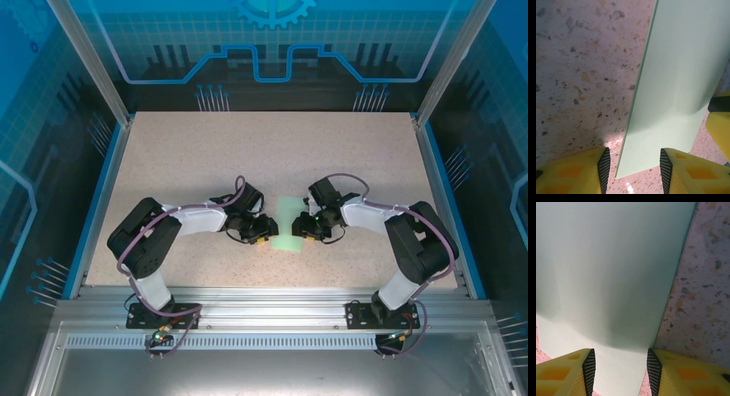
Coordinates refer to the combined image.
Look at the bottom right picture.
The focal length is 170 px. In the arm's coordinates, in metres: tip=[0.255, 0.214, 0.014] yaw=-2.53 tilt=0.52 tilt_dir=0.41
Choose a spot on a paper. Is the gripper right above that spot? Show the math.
Paper: at (609, 262)
Where the gripper would land: (627, 348)
Error right in the image ~ -0.010 m
Error up in the image ~ 0.050 m
Image right, in the arm's axes = (cos(yaw), sin(yaw)) = (cos(-2.53), sin(-2.53)) = (-0.819, -0.574)
Image up, in the arm's axes = (-sin(yaw), cos(yaw)) = (0.574, -0.819)
Move = error right * image right + error up * image up = -0.010 * (-0.819, -0.574) + 0.050 * (0.574, -0.819) = (0.037, -0.035) m
Goal = tip + move = (0.255, 0.214) + (0.037, -0.035) = (0.292, 0.179) m
Distance to move = sqrt(0.037**2 + (-0.035)**2) = 0.051 m
Lined up (within 0.02 m)? 0.051 >= 0.02, so no
